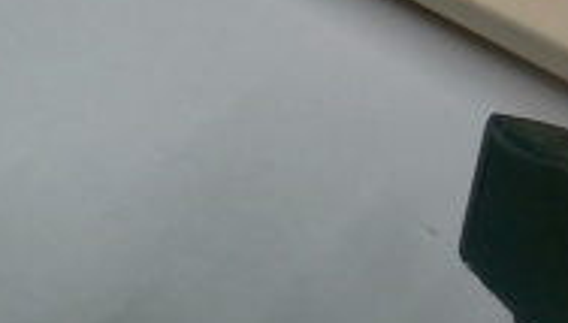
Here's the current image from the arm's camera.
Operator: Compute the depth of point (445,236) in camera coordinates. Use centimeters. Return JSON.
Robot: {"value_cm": 13.6}
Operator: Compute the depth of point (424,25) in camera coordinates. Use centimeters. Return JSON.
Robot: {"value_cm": 17.2}
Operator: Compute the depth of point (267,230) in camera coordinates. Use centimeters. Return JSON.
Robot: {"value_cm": 13.2}
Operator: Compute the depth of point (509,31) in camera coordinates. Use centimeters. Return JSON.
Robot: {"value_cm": 16.5}
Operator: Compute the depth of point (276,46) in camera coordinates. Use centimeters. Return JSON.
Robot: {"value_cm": 16.3}
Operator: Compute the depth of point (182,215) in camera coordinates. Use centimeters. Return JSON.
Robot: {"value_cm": 13.1}
